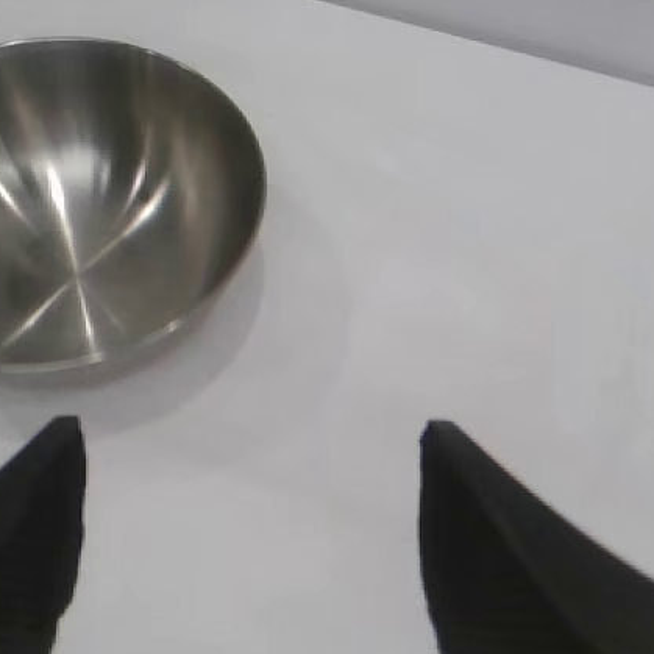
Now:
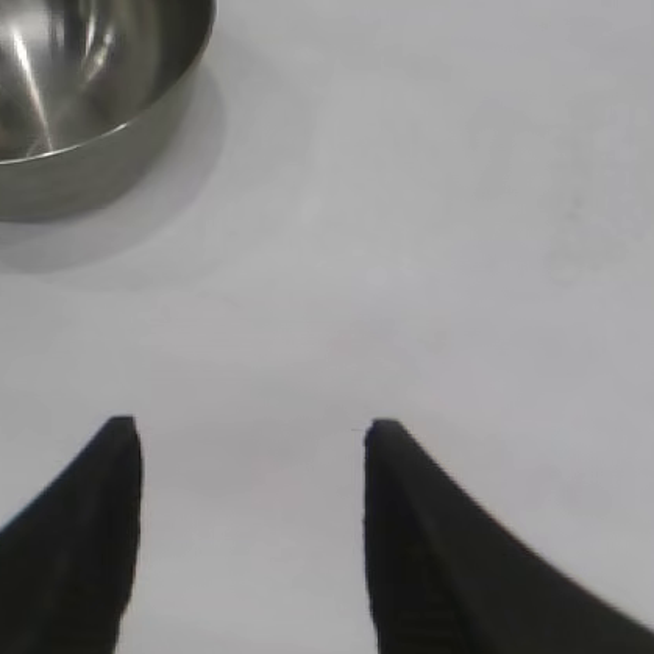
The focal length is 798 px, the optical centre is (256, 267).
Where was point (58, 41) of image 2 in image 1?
[102, 180]
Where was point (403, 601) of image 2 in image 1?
on the gripper
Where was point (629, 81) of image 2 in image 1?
out of view
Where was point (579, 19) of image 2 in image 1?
[638, 199]
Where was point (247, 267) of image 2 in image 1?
[274, 460]
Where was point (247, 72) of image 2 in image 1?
[293, 229]
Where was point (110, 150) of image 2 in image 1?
[147, 352]
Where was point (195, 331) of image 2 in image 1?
[216, 531]
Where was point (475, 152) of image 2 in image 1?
[517, 347]
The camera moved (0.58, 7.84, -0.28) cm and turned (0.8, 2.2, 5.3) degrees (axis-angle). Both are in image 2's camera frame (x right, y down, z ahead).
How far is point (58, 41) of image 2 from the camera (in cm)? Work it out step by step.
In image 1: (102, 180)
Lens distortion: small
Corrected for the turn = (102, 180) rotated by (-0.8, -2.2, -5.3) degrees = (63, 207)
Shift in y = 207 - 41 = 166 px
Pixels from centre = 207 - 267 = -60 px
Depth = (focal length × move down - pixels from centre × move ahead) / shift = (798 × 7.84 - (-60) × (-0.28)) / 166 = (6256.32 - 16.8) / 166 = 6239.52 / 166 = 37.6 cm
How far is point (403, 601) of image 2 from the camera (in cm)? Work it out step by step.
In image 1: it moves with the camera, so can't triangulate
Depth by eye ≈ 9.8 cm
